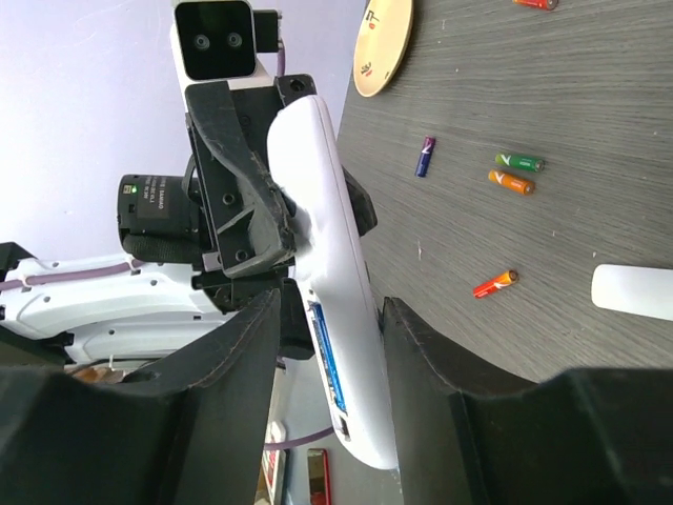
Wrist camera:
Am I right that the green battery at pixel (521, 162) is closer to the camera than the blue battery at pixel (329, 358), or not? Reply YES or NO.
NO
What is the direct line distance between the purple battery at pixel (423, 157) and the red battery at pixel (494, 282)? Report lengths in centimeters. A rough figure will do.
Roughly 17 cm in a straight line.
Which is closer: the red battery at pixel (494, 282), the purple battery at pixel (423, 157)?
The nearer one is the red battery.
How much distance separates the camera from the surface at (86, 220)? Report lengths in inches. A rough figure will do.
Its depth is about 26 in.
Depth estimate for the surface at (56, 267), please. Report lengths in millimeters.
It's 358 mm away.
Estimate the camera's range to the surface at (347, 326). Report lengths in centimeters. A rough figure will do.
The camera is 15 cm from the surface at (347, 326).
